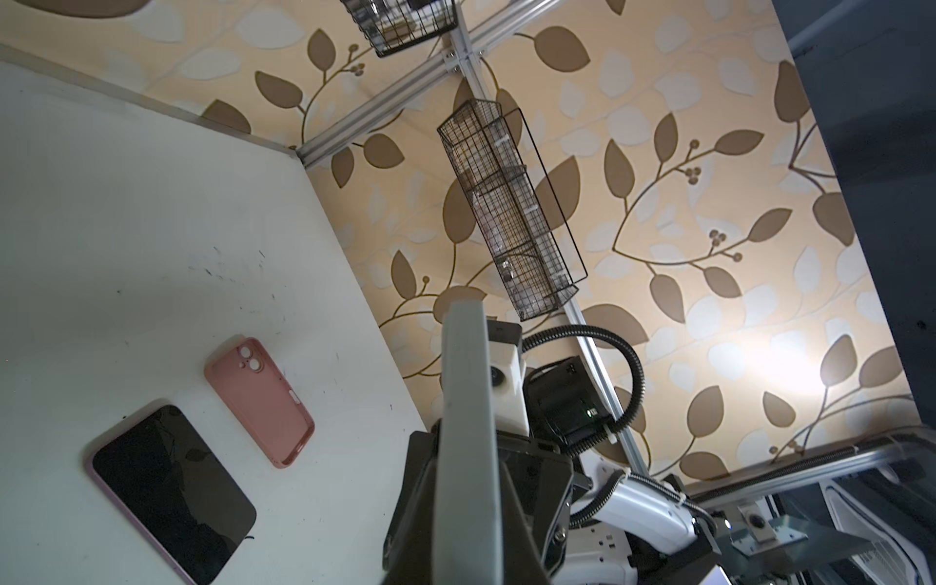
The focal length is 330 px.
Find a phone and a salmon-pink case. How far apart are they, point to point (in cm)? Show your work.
Phone: pixel (157, 470), depth: about 28.9 cm
Salmon-pink case: pixel (248, 382), depth: about 40.2 cm
Difference in the image plane: about 4.3 cm
Depth difference = 40.2 - 28.9 = 11.3 cm
Distance = sqrt(difference in the image plane^2 + depth difference^2) = sqrt(4.3^2 + 11.3^2) = 12.1 cm
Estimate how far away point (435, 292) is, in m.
0.78
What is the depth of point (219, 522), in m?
0.32
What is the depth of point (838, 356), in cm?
64.5
